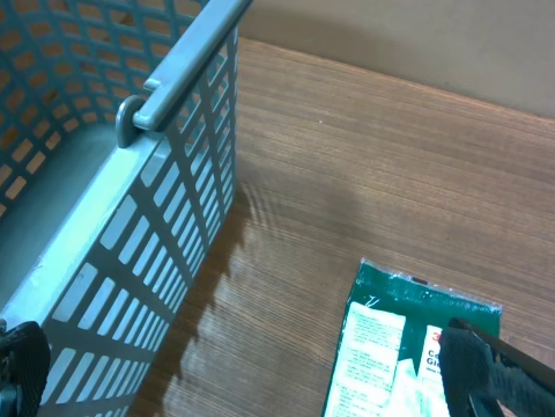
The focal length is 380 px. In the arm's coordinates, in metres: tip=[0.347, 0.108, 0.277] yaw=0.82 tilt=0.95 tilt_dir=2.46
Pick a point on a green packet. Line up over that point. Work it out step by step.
Green packet: at (386, 375)
Going straight down, the gripper lands at: (273, 392)
Offset right in the picture ≈ 0.102 m
Offset up in the picture ≈ 0.013 m
Picture right, in the arm's axes = (cos(yaw), sin(yaw)) = (cos(0.82), sin(0.82)) = (0.682, 0.731)
Picture up, in the arm's axes = (-sin(yaw), cos(yaw)) = (-0.731, 0.682)
Move = offset right × picture right + offset up × picture up = 0.102 × (0.682, 0.731) + 0.013 × (-0.731, 0.682) = (0.060, 0.083) m
Goal = tip + move = (0.347, 0.108) + (0.060, 0.083) = (0.407, 0.191) m
Length of the move = √(0.060² + 0.083²) = 0.102 m
Lined up before the move (within 0.02 m)? 0.102 ≥ 0.02, so no
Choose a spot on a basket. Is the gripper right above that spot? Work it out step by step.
Basket: at (54, 115)
Going straight down, the gripper lands at: (273, 392)
Offset right in the picture ≈ -0.249 m
Offset up in the picture ≈ 0.289 m
Picture right, in the arm's axes = (cos(yaw), sin(yaw)) = (cos(0.82), sin(0.82)) = (0.682, 0.731)
Picture up, in the arm's axes = (-sin(yaw), cos(yaw)) = (-0.731, 0.682)
Move = offset right × picture right + offset up × picture up = -0.249 × (0.682, 0.731) + 0.289 × (-0.731, 0.682) = (-0.381, 0.015) m
Goal = tip + move = (0.347, 0.108) + (-0.381, 0.015) = (-0.034, 0.123) m
Length of the move = √((-0.381)² + 0.015²) = 0.381 m
Lined up (within 0.02 m)? 0.381 ≥ 0.02, so no
